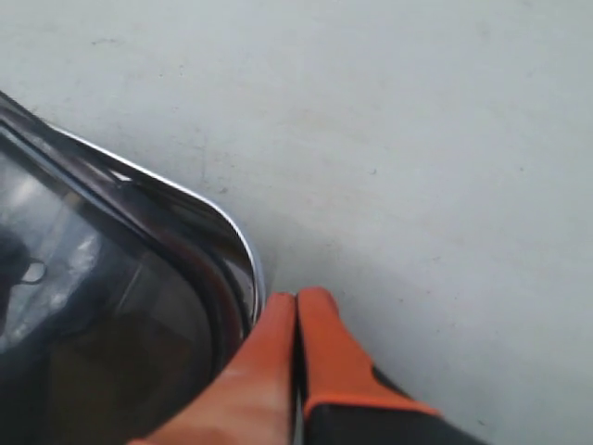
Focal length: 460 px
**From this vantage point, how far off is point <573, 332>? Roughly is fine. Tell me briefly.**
About 18 cm.

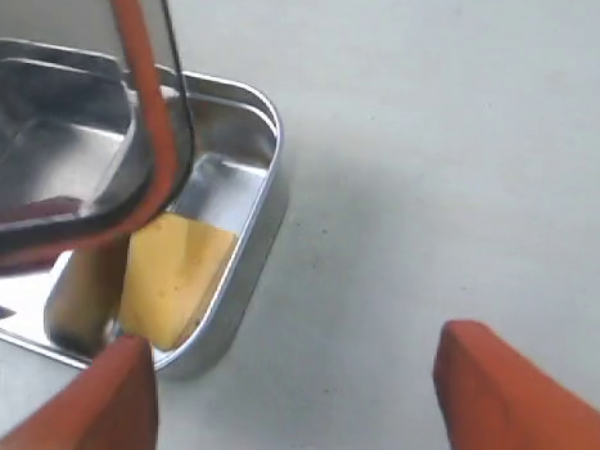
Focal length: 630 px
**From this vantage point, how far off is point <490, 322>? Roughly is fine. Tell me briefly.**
About 29 cm.

